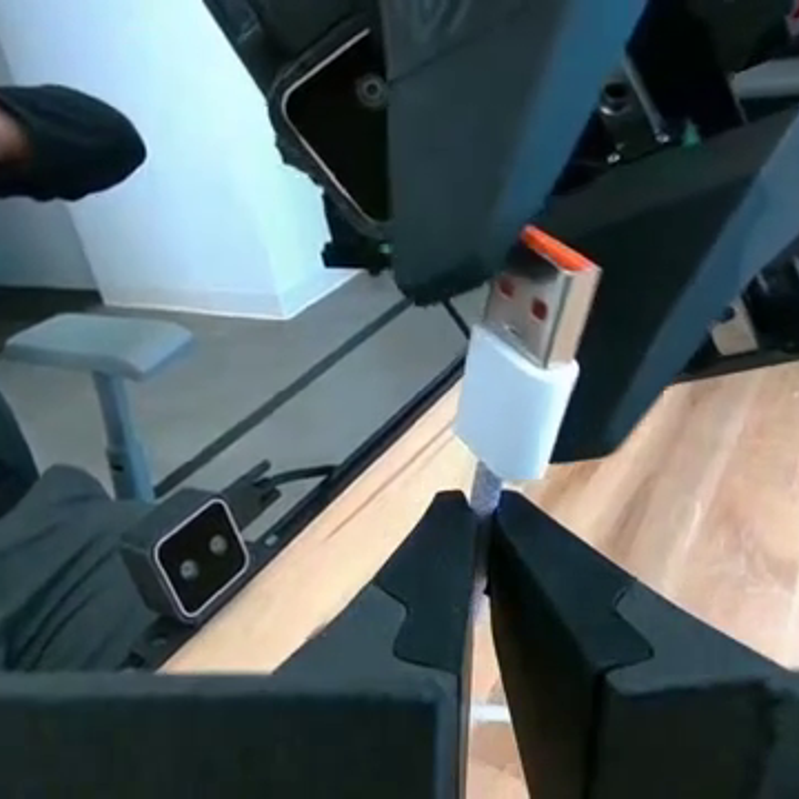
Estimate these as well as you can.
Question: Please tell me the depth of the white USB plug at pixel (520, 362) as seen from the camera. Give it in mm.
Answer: 83 mm

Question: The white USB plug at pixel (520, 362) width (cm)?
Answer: 1.4 cm

